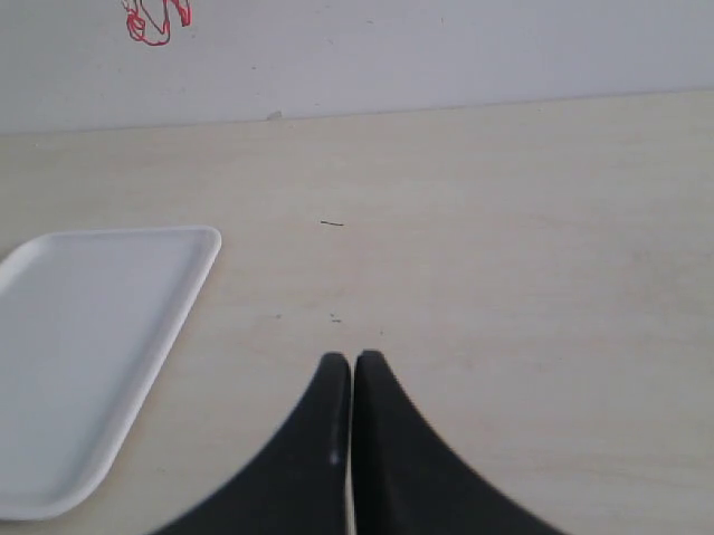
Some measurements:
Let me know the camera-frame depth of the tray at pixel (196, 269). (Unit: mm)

around 451 mm

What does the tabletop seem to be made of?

Light wood or a wood-look material

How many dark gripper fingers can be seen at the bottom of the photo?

There are two dark gripper fingers.

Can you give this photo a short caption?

Gripper over a mostly bare table

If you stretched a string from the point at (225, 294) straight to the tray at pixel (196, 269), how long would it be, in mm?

around 45 mm

